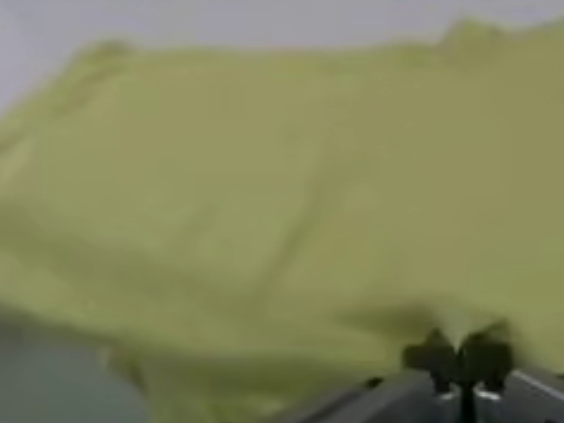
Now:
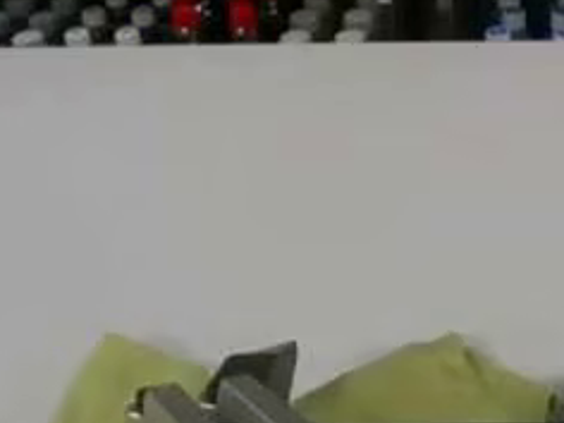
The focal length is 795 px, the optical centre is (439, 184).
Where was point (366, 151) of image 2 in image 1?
[516, 22]
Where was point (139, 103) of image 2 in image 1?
[385, 2]
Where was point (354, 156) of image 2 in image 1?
[509, 25]
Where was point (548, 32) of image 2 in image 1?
out of view
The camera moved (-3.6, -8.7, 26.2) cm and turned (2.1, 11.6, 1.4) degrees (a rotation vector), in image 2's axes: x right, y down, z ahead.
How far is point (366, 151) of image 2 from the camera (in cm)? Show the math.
In image 1: (516, 22)
Lens distortion: small
Corrected for the turn = (516, 22) rotated by (-2.1, -11.6, -1.4) degrees = (351, 52)
Disparity in y = 52 - 151 = -99 px
Pixels from centre = 52 - 184 = -132 px
Depth = (focal length * move down - pixels from centre * move ahead) / disparity = (795 * (-8.7) - (-132) * 26.2) / (-99) = (-6916.5 - (-3458.4)) / (-99) = -3458.1 / (-99) = 34.9 cm
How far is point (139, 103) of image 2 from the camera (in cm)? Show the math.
In image 1: (385, 2)
Lens distortion: small
Corrected for the turn = (385, 2) rotated by (-2.1, -11.6, -1.4) degrees = (216, 30)
Disparity in x = 216 - 139 = 77 px
Pixels from centre = 216 - 439 = -223 px
Depth = (focal length * move right - pixels from centre * move ahead) / disparity = (795 * (-3.6) - (-223) * 26.2) / 77 = (-2862 - (-5842.6)) / 77 = 2980.6 / 77 = 38.7 cm
